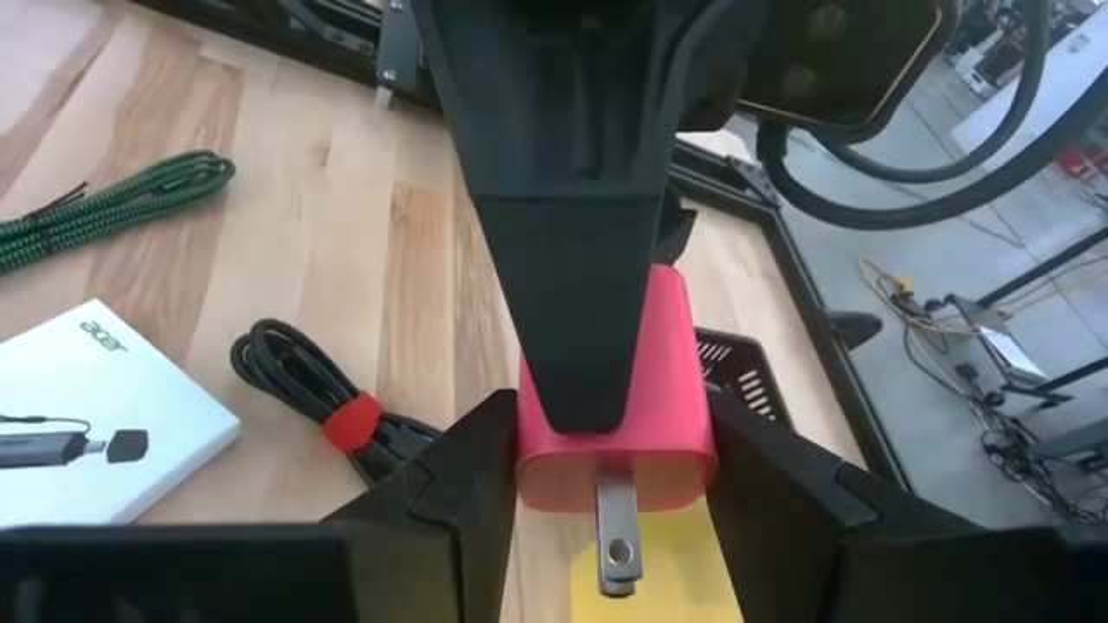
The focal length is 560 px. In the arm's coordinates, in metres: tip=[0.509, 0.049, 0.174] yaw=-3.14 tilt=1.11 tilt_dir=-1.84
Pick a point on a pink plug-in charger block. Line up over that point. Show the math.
Pink plug-in charger block: at (660, 443)
Going straight down, the gripper lands at: (609, 409)
Offset right in the image ~ -0.003 m
Offset up in the image ~ -0.016 m
Image right, in the arm's axes = (cos(yaw), sin(yaw)) = (cos(-3.14), sin(-3.14)) = (-1.000, -0.002)
Image up, in the arm's axes = (-sin(yaw), cos(yaw)) = (0.002, -1.000)
Move = offset right * image right + offset up * image up = -0.003 * (-1.000, -0.002) + (-0.016) * (0.002, -1.000) = (0.003, 0.016) m
New position = tip + move = (0.509, 0.049) + (0.003, 0.016) = (0.512, 0.065) m
Length of the move = sqrt(0.003**2 + 0.016**2) = 0.016 m
Already lined up (within 0.02 m)? 0.016 < 0.02, so yes
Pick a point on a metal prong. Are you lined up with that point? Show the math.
Metal prong: at (617, 509)
Going straight down, the gripper lands at: (609, 409)
Offset right in the image ~ -0.004 m
Offset up in the image ~ -0.022 m
Image right, in the arm's axes = (cos(yaw), sin(yaw)) = (cos(-3.14), sin(-3.14)) = (-1.000, -0.002)
Image up, in the arm's axes = (-sin(yaw), cos(yaw)) = (0.002, -1.000)
Move = offset right * image right + offset up * image up = -0.004 * (-1.000, -0.002) + (-0.022) * (0.002, -1.000) = (0.004, 0.022) m
New position = tip + move = (0.509, 0.049) + (0.004, 0.022) = (0.513, 0.071) m
Length of the move = sqrt(0.004**2 + 0.022**2) = 0.022 m
Lined up (within 0.02 m)? 0.022 >= 0.02, so no
